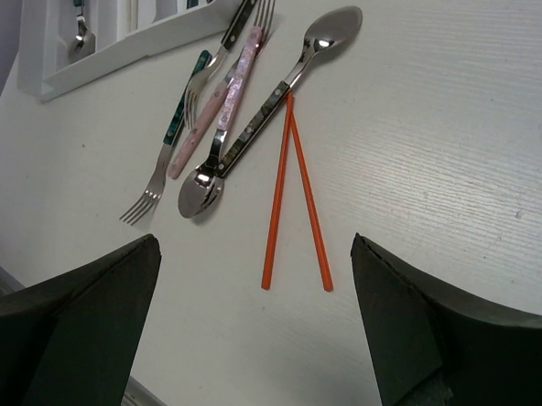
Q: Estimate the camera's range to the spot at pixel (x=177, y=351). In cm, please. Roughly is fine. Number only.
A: 36
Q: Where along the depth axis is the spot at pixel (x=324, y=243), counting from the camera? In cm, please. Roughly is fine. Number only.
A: 32
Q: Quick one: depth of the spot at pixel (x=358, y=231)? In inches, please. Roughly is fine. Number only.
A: 12
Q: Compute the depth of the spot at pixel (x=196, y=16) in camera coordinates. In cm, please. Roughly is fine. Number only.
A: 38
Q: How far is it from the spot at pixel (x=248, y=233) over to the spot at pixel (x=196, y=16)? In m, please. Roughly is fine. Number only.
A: 0.24
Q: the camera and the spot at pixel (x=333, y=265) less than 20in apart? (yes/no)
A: yes
